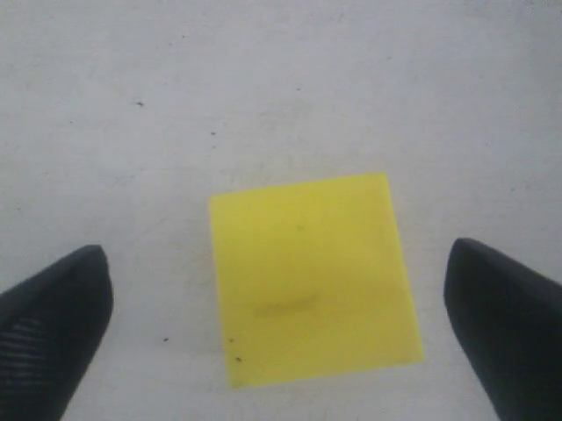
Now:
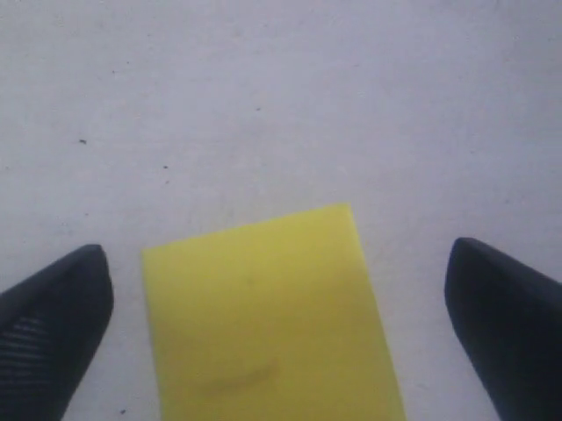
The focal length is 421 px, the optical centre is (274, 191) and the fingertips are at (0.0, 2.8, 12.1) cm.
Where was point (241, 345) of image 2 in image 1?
[290, 278]
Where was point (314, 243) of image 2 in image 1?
[354, 202]
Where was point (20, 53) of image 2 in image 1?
[86, 21]
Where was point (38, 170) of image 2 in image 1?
[98, 126]
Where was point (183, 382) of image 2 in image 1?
[241, 304]
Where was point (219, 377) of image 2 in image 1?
[271, 302]
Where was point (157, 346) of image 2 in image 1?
[220, 274]
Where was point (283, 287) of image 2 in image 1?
[326, 235]
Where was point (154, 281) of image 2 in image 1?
[219, 221]
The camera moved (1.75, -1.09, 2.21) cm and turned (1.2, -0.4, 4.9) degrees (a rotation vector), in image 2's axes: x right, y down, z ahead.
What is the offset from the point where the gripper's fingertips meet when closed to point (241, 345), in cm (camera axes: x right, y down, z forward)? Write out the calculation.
Match in image 1: (290, 278)
Lens distortion: small
Corrected for the turn = (290, 278) rotated by (-1.2, 0.4, -4.9) degrees = (301, 285)
Disparity in x = 301 - 241 = 60 px
Pixels from centre = 301 - 274 = 27 px
Depth = (focal length · move right - pixels from centre · move ahead) / disparity = (421 · 1.75 - 27 · 2.21) / 60 = (736.75 - 59.67) / 60 = 677.08 / 60 = 11.3 cm
Right of the camera = (x - centre x) · depth / focal length = (241 - 274) · 11.3 / 421 = -0.9 cm
Down from the camera = (y - centre y) · depth / focal length = (345 - 191) · 11.3 / 421 = 4.1 cm
From the fingertips = (right, down, depth) - fingertips = (-0.9, 4.1, 11.3) - (0.0, 2.8, 12.1) = (-0.9, 1.3, -0.8) cm
Between the fingers? yes
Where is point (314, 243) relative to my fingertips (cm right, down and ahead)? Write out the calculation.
Match in image 1: (354, 202)
Lens distortion: small
Corrected for the turn = (354, 202) rotated by (-1.2, 0.4, -4.9) degrees = (358, 204)
Disparity in x = 358 - 314 = 44 px
Pixels from centre = 358 - 274 = 84 px
Depth = (focal length · move right - pixels from centre · move ahead) / disparity = (421 · 1.75 - 84 · 2.21) / 44 = (736.75 - 185.64) / 44 = 551.11 / 44 = 12.5 cm
Right of the camera = (x - centre x) · depth / focal length = (314 - 274) · 12.5 / 421 = 1.2 cm
Down from the camera = (y - centre y) · depth / focal length = (243 - 191) · 12.5 / 421 = 1.5 cm
From the fingertips = (right, down, depth) - fingertips = (1.2, 1.5, 12.5) - (0.0, 2.8, 12.1) = (1.2, -1.3, 0.4) cm
Between the fingers? maybe
